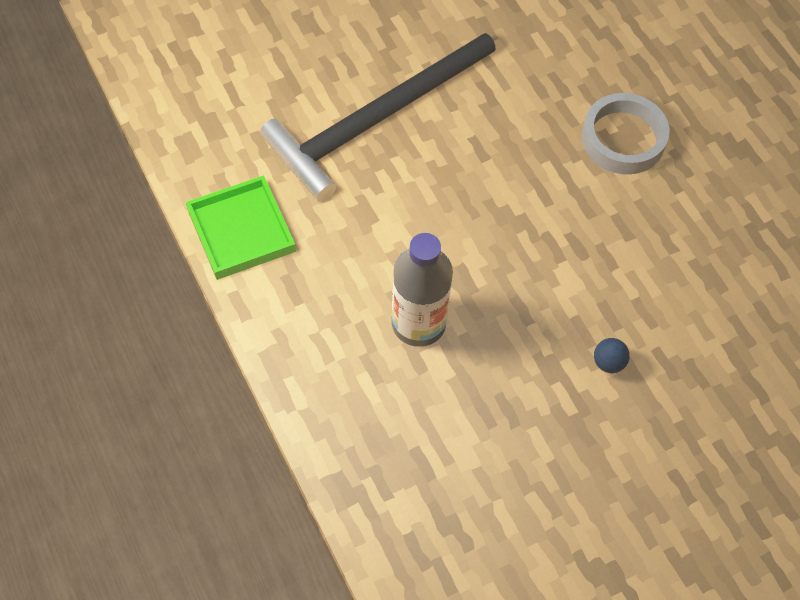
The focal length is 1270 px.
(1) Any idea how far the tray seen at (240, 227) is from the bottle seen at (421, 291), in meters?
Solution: 0.26
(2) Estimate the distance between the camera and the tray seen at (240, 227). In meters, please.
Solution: 1.40
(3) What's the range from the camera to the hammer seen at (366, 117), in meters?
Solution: 1.45
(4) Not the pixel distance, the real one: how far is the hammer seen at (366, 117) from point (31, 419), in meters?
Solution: 1.13
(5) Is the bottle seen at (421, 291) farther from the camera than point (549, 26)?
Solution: no
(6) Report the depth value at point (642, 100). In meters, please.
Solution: 1.47
